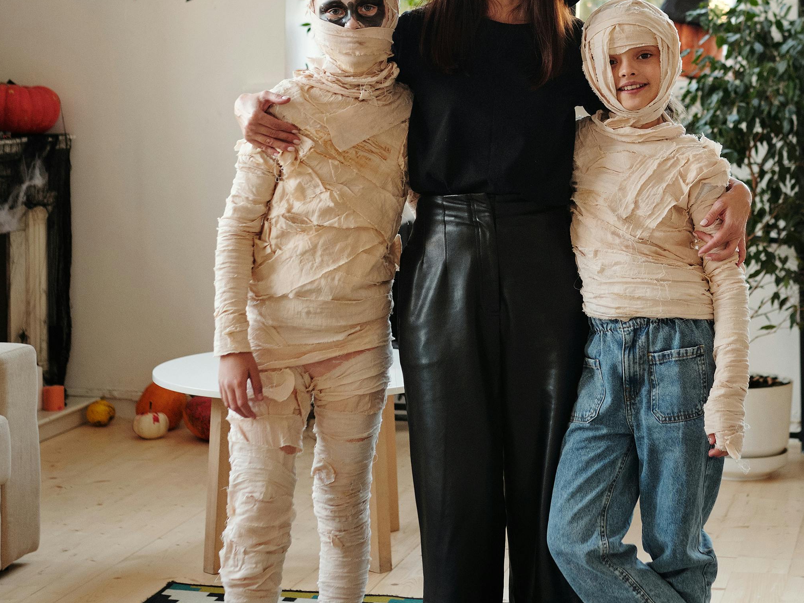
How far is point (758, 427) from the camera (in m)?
4.47
